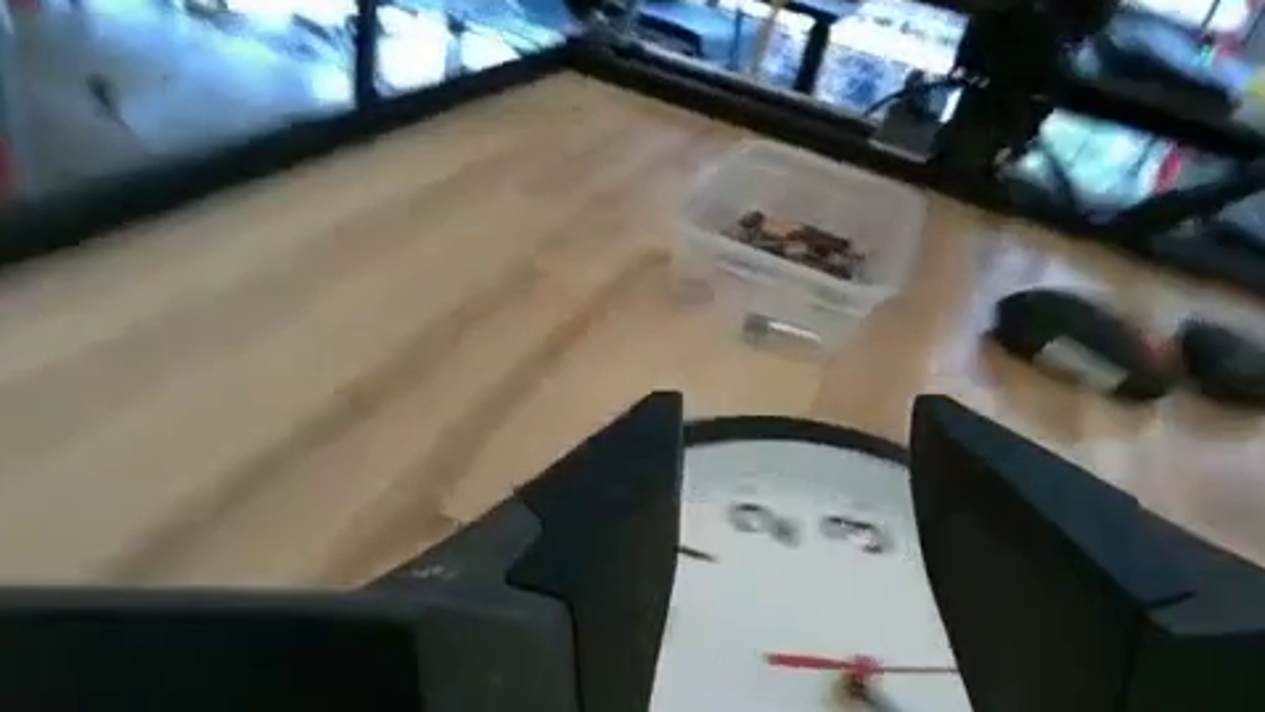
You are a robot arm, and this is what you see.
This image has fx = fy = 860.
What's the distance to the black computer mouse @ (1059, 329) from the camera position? 0.460 metres
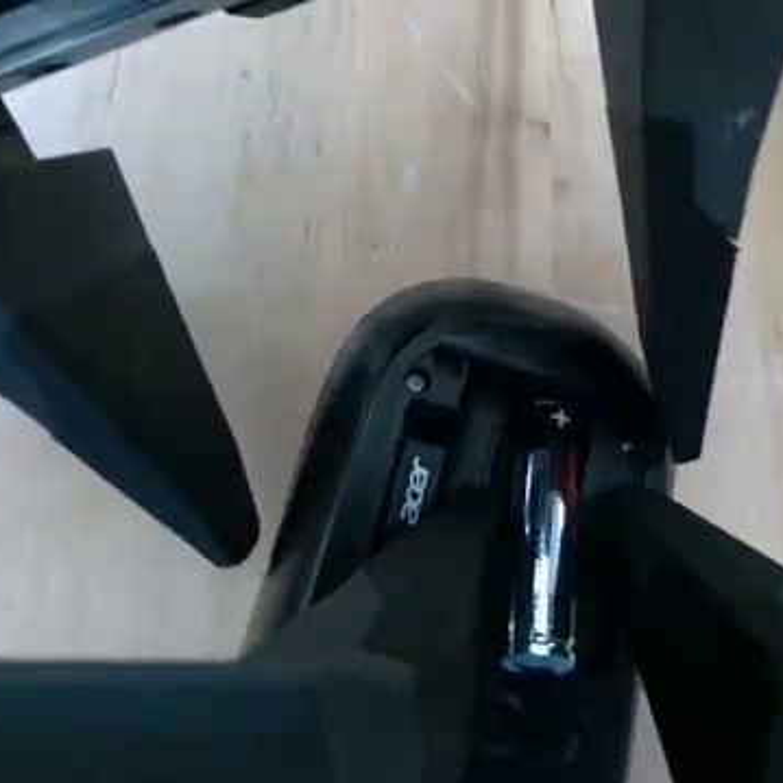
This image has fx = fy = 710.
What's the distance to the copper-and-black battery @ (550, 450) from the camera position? 0.095 metres
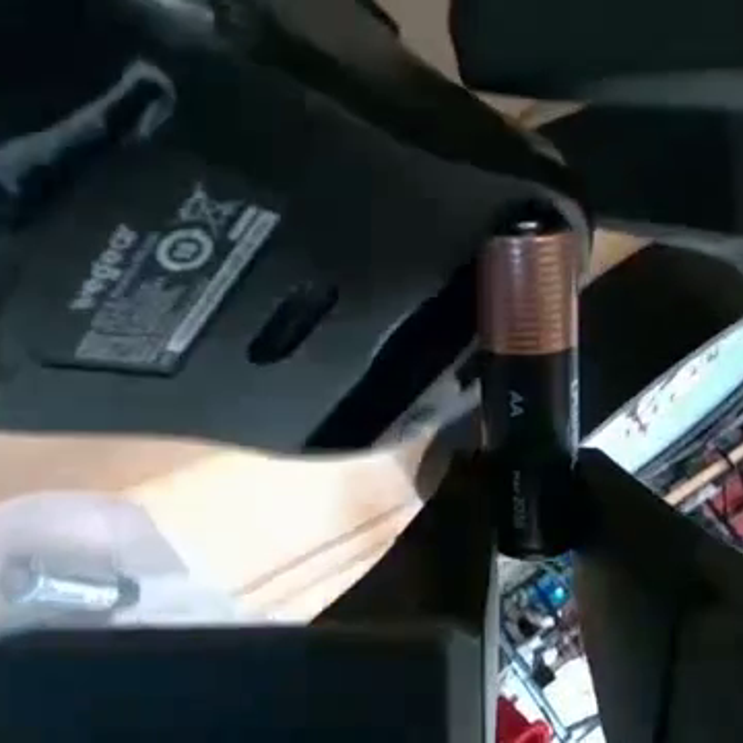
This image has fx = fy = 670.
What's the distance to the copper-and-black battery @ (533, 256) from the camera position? 0.087 metres
